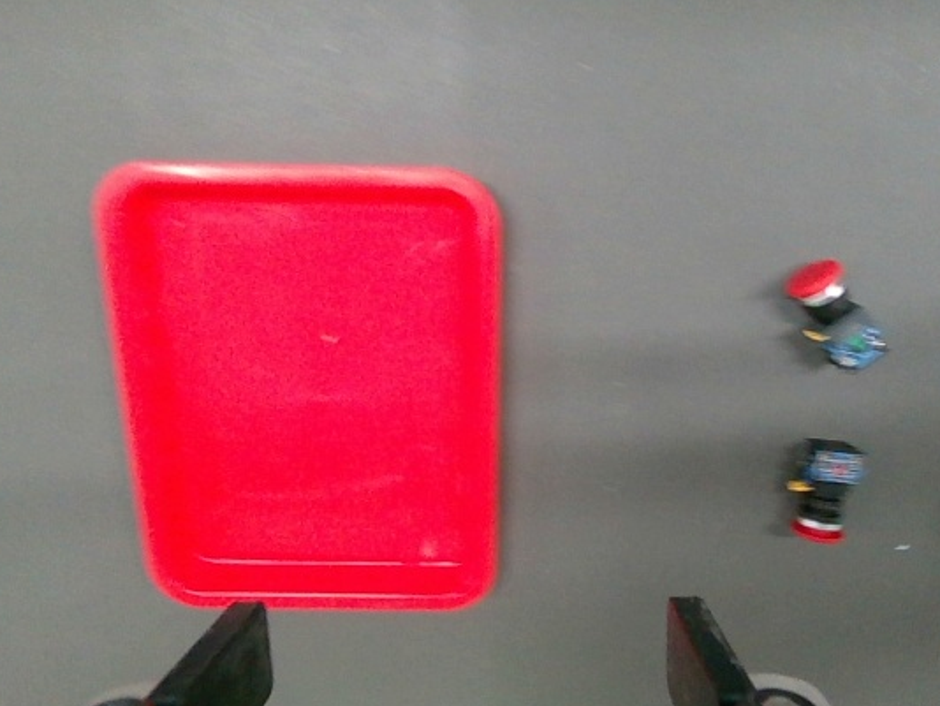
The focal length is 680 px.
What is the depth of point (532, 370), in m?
0.512
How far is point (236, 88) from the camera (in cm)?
45.1
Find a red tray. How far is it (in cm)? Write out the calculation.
Location: (307, 312)
Opposite edges: (292, 607), (298, 166)
Size in the image = sqrt((298 - 292)^2 + (607 - 166)^2) = 441 px
Actual size ≈ 33.1 cm
Distance from the camera = focal length * actual size / size in the image = 680 * 33.1 / 441 = 51.0 cm
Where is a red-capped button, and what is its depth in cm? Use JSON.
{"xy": [815, 277], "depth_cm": 47.3}
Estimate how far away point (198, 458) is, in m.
0.522
